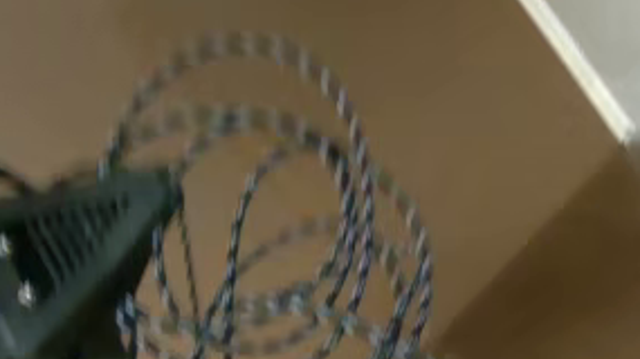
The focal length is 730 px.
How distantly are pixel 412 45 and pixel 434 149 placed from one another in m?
0.138

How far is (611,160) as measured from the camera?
40.13 inches

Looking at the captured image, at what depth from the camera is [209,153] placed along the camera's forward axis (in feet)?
2.951

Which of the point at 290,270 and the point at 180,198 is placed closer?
the point at 180,198

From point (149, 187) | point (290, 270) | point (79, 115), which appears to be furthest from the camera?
point (290, 270)

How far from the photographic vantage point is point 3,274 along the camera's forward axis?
278mm

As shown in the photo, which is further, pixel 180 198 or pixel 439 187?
pixel 439 187

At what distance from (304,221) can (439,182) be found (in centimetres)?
19.3

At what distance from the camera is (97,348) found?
30.3cm

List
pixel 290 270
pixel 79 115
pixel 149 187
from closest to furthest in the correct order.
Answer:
1. pixel 149 187
2. pixel 79 115
3. pixel 290 270

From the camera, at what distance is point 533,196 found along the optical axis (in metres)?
1.019

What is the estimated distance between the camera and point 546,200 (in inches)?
40.39

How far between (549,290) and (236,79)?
0.457 meters

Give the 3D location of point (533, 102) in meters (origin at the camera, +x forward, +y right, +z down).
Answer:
(1.017, 0.303, -0.109)

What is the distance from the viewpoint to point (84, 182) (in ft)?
0.954

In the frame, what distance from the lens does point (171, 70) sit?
887 millimetres

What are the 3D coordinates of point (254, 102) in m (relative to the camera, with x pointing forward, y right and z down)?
(0.913, -0.075, -0.091)

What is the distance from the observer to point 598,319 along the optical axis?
0.742m

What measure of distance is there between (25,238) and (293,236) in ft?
2.127

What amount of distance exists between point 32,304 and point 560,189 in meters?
0.884

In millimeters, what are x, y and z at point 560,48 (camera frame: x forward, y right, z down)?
(1015, 340, -185)

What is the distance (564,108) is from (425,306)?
1.150 ft

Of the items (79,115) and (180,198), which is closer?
(180,198)
